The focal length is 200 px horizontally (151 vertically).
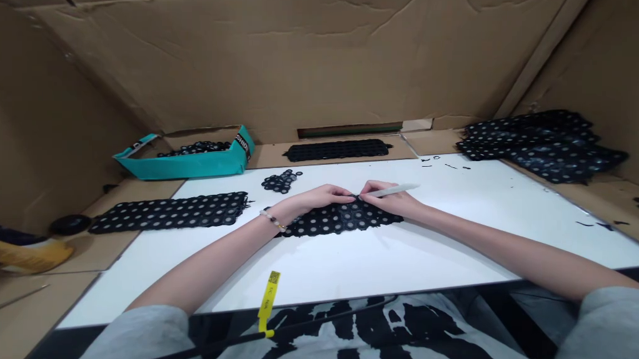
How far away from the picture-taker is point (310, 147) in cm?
64.0

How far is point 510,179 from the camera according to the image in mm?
452

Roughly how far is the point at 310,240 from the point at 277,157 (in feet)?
1.23

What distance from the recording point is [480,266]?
286 mm

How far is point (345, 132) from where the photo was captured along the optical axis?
0.72 metres

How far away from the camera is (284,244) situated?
0.36 m

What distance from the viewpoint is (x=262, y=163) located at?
607 mm

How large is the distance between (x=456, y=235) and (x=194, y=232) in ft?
1.56

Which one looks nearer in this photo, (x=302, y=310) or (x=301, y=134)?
(x=302, y=310)

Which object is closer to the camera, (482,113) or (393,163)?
(393,163)

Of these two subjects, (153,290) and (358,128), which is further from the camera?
(358,128)

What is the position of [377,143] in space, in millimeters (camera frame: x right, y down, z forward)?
(179, -146, 617)

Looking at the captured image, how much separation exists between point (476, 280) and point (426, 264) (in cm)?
6.9

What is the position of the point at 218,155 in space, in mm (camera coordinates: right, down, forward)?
(-240, -78, 495)

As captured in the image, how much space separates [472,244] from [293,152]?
1.667 feet

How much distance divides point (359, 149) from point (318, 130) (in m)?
0.19

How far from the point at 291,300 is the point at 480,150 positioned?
2.116ft

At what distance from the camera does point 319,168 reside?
56.4cm

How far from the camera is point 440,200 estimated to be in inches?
16.31

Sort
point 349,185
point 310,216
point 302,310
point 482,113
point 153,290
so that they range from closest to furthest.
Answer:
point 153,290 → point 302,310 → point 310,216 → point 349,185 → point 482,113

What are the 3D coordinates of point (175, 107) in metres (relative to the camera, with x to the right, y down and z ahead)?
(-0.392, -0.263, 0.578)

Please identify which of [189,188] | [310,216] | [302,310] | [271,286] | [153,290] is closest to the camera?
[271,286]

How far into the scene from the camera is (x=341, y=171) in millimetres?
540
